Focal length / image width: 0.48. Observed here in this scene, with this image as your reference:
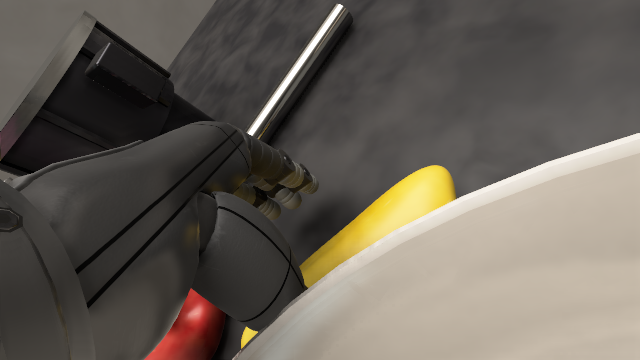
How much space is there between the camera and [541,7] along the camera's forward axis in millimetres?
169

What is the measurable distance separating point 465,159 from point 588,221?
0.322ft

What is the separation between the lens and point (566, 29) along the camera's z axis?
15.5cm

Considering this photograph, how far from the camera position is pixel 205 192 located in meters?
0.083

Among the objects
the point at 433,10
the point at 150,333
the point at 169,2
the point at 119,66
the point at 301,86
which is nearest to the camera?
the point at 150,333

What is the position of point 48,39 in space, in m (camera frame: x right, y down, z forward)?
(-2.071, -1.072, 2.407)

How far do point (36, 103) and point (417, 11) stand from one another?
0.825ft

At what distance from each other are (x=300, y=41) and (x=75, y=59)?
186 millimetres

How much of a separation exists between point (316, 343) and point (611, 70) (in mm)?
164

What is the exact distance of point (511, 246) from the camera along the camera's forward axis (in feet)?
0.227

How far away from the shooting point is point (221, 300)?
3.05 inches

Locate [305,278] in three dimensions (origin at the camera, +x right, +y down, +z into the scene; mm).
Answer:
(-7, 44, 141)

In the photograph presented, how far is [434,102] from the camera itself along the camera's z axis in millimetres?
184

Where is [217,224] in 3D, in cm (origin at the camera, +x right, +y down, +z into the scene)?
(-2.4, 1.0, 7.4)

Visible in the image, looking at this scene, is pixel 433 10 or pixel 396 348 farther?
pixel 433 10

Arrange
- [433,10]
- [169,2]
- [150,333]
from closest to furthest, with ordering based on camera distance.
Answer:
[150,333] → [433,10] → [169,2]

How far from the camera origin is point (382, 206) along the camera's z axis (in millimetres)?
139

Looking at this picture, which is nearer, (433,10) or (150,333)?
(150,333)

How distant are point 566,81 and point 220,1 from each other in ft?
1.828

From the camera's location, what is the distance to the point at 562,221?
64 millimetres

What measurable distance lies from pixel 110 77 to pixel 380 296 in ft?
0.625

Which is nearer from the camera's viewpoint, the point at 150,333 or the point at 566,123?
the point at 150,333

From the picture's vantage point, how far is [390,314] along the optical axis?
0.269 ft
